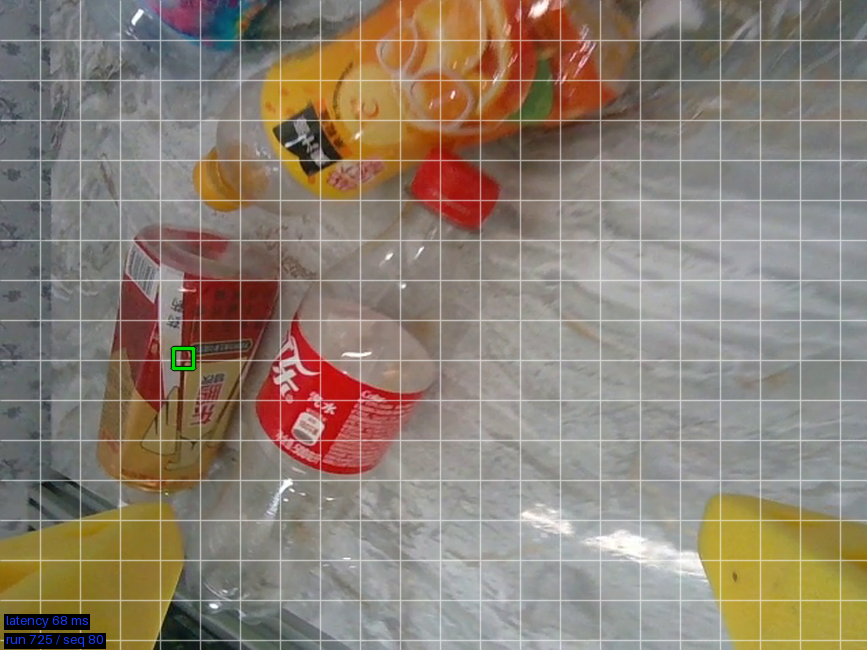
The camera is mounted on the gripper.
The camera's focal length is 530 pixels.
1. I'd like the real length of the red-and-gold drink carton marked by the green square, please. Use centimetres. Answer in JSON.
{"answer_cm": 14.9}
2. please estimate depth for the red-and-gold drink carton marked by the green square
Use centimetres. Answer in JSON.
{"answer_cm": 25.9}
